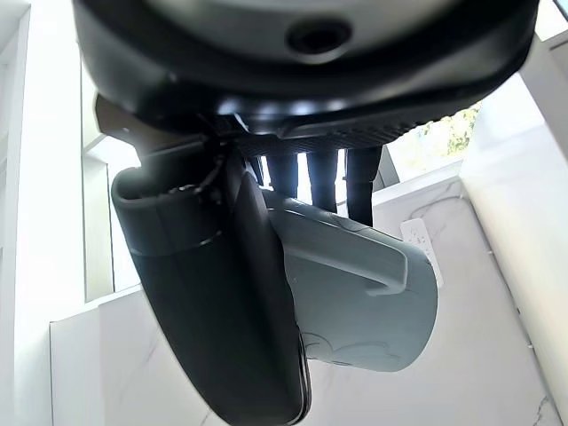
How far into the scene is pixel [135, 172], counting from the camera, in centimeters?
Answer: About 6.5 cm from the camera.
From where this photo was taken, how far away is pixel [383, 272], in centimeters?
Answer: It's about 12.1 cm away.
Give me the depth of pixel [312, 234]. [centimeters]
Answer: Looks like 11.5 cm.
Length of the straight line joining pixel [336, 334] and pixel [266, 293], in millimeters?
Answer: That's roughly 63 mm.
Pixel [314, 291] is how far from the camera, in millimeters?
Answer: I'd estimate 118 mm.
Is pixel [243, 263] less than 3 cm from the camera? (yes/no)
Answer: No.
